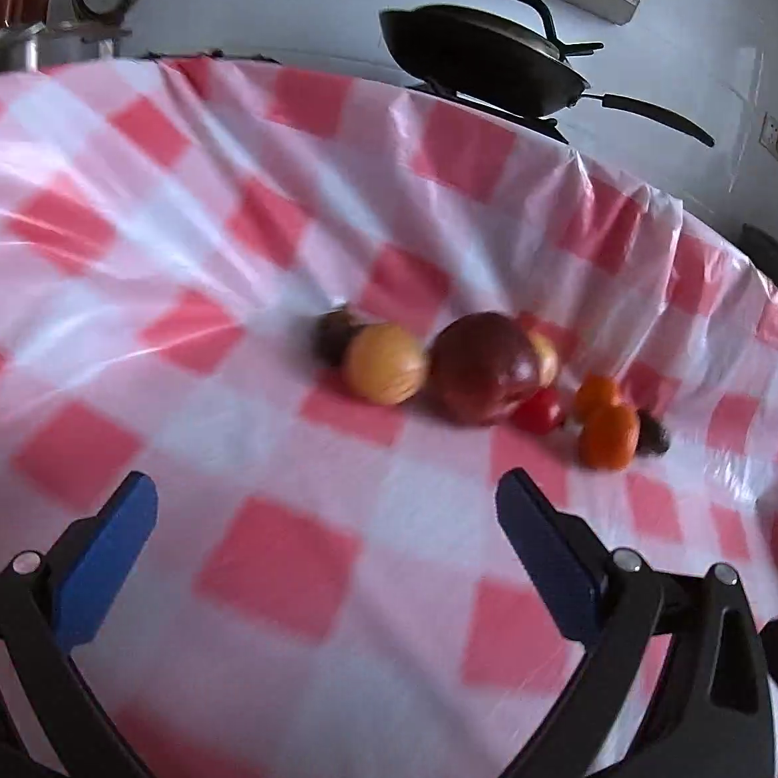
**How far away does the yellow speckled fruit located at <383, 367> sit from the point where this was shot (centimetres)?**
21.6 centimeters

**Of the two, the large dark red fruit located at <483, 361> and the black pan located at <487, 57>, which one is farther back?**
The black pan

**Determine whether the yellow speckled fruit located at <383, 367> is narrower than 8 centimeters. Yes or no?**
Yes

